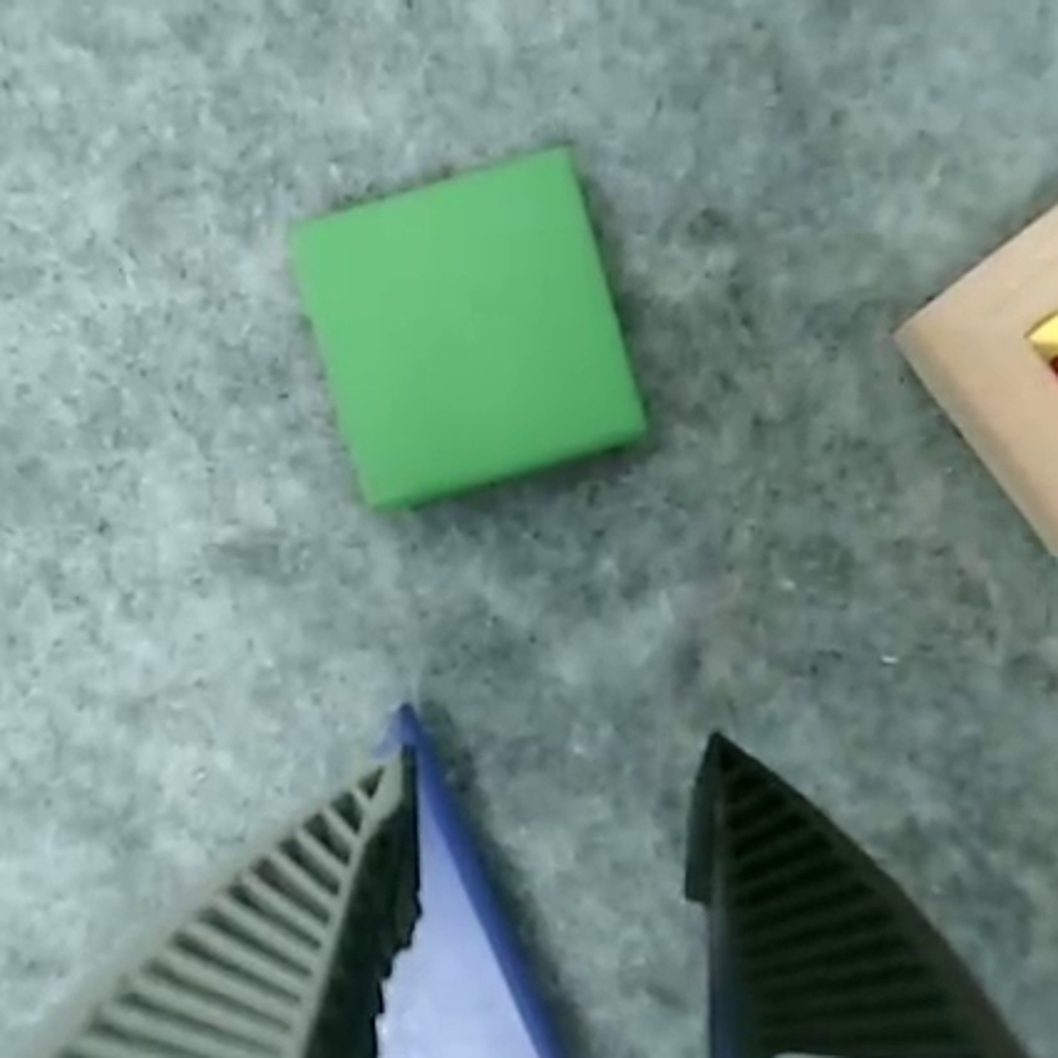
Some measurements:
A gripper closing on the green square near x=455, y=296 needs an opening of about 3.5 cm.
The range from the camera to the green square near x=455, y=296 is 13.4 cm.
